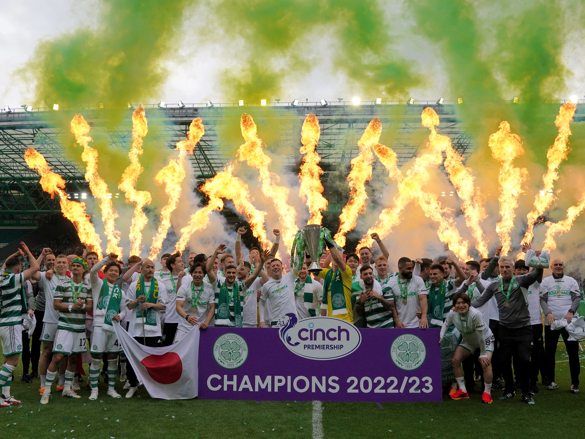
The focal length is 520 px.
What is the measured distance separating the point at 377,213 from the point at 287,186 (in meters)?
5.56

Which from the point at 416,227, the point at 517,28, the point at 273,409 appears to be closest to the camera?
the point at 273,409

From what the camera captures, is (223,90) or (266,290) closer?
(266,290)

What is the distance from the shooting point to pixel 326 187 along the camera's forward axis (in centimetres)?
3473

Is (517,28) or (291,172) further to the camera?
(291,172)

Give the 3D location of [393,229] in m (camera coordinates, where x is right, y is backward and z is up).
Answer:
(5.99, -30.40, -0.61)

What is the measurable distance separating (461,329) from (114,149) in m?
22.5

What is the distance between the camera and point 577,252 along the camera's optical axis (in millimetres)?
26508

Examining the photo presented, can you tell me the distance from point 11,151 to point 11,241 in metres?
17.9

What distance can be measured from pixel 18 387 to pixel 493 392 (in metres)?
7.29

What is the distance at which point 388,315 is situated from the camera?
745 cm

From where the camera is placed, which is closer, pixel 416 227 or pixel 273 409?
pixel 273 409

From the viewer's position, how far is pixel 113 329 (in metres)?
7.37

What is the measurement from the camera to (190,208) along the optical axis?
32.3 meters

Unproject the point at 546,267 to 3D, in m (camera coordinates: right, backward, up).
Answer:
(3.31, -6.63, -0.62)

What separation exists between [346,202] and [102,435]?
29.4 meters

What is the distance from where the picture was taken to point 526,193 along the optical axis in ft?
76.9

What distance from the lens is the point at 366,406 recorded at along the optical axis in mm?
6635

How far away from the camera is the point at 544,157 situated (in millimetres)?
21684

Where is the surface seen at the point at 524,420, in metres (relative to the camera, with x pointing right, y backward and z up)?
(2.77, -6.10, -2.40)

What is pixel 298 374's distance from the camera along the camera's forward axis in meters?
6.91

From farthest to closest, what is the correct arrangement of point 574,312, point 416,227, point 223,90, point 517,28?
point 416,227 > point 223,90 > point 517,28 > point 574,312

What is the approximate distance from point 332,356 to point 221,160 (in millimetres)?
26299
